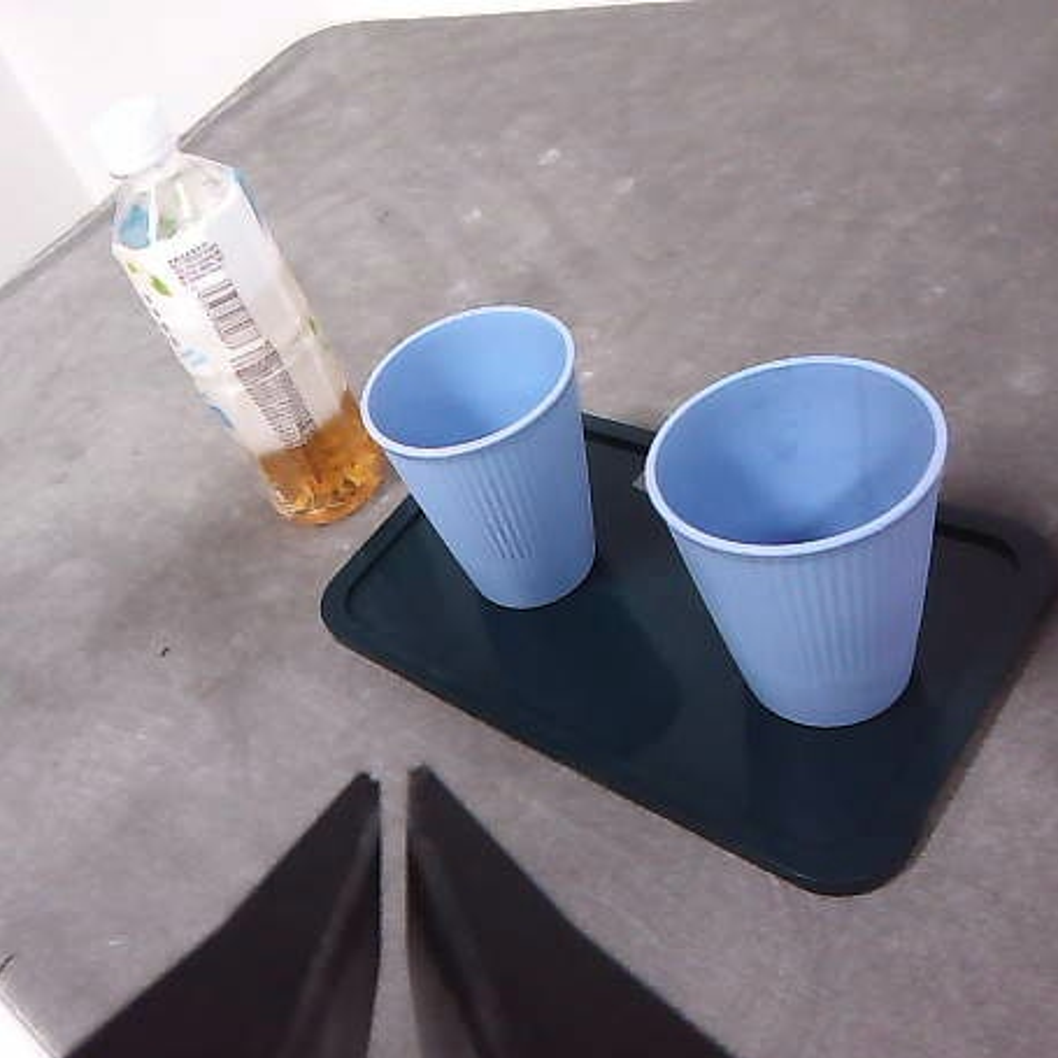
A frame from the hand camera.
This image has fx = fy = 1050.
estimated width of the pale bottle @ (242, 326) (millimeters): 61
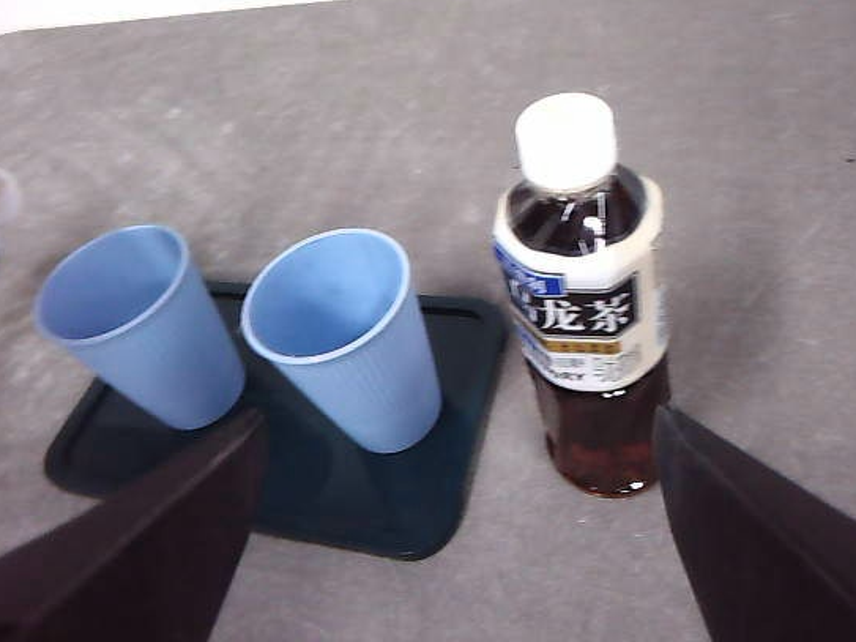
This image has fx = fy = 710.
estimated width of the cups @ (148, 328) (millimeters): 75
